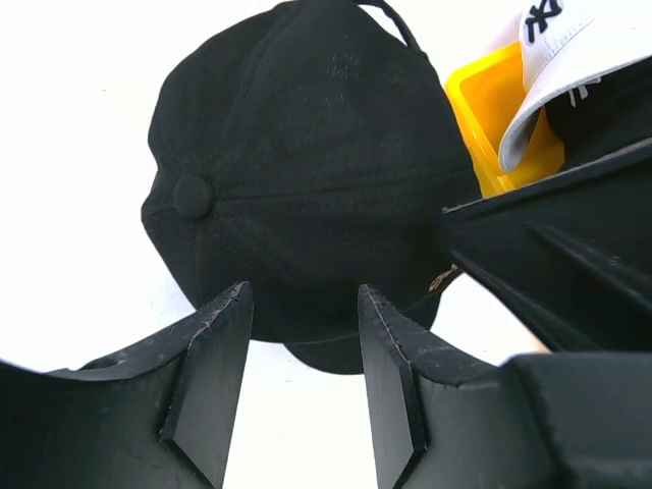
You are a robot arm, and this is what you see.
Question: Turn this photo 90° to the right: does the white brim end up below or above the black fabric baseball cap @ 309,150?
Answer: below

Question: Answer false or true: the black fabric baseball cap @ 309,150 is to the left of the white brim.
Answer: true

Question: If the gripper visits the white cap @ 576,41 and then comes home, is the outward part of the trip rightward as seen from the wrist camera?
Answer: yes

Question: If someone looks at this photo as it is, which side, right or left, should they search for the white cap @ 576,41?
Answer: right

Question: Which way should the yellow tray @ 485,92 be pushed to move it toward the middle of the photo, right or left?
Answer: left

